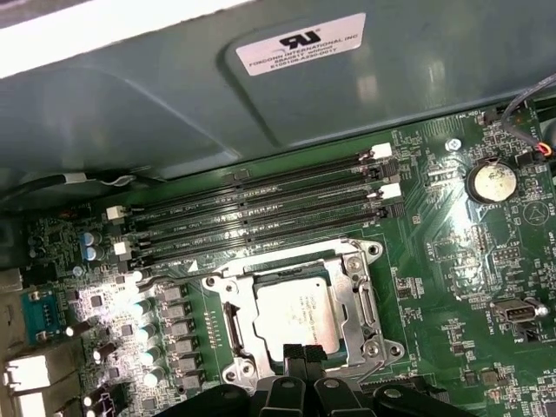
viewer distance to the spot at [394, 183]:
0.171 m.
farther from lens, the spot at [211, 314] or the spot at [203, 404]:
The spot at [211, 314].
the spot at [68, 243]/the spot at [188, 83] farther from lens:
The spot at [68, 243].
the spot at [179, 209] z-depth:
0.202 m.
